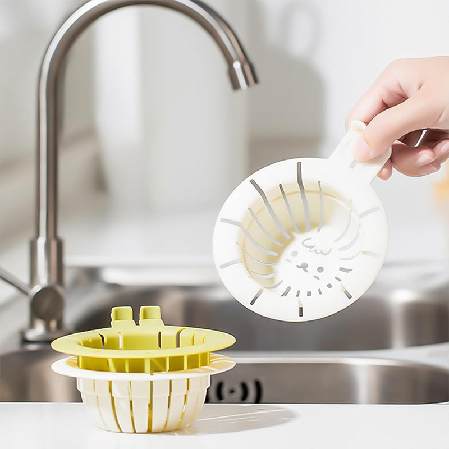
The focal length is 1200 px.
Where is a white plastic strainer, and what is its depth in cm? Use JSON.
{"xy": [303, 234], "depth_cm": 80.0}
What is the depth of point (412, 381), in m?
1.172
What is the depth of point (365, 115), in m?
0.946
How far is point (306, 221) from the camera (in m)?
0.793
